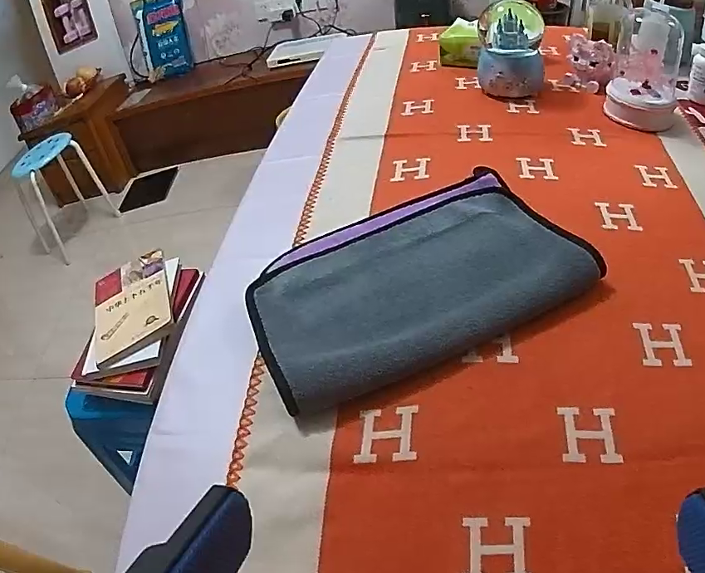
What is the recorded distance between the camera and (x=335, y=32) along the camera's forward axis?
7.204 feet

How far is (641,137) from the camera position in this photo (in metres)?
0.595

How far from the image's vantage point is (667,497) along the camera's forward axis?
27.9 centimetres

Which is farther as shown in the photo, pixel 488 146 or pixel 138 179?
pixel 138 179

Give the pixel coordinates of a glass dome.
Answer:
(643,75)

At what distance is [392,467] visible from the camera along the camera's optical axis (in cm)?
34.4

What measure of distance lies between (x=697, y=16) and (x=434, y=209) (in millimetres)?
746

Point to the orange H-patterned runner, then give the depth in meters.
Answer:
[544, 450], 0.327 meters

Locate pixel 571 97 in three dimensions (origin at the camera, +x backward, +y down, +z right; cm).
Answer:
(-69.5, -30.0, 31.9)

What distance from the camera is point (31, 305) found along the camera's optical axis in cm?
190.2

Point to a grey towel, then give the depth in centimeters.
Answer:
(425, 296), 43.7 centimeters

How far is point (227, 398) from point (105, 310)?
524 millimetres

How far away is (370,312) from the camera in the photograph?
437 millimetres

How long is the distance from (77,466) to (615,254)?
1.489 metres

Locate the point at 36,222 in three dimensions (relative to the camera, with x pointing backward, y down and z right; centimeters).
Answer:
(-225.7, -36.7, -164.8)

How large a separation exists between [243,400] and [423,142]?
16.02 inches

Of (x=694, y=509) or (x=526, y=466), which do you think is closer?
(x=694, y=509)

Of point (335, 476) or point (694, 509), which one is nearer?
point (694, 509)

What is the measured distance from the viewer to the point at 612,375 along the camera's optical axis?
0.357 m

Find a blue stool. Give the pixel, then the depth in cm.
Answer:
[105, 427], 79.9 cm

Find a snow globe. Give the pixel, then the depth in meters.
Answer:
[511, 50], 0.664 meters

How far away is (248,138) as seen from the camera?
2253 millimetres
